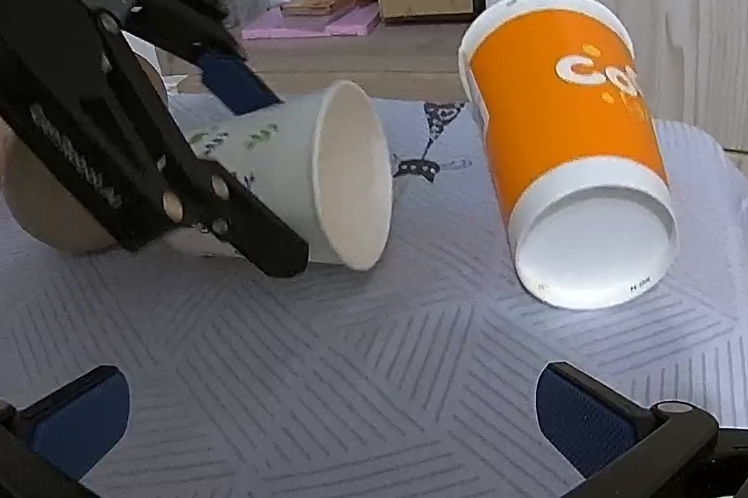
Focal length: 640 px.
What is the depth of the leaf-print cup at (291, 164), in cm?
23.4
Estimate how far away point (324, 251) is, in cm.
22.3
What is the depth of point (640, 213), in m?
0.197
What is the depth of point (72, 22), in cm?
16.7
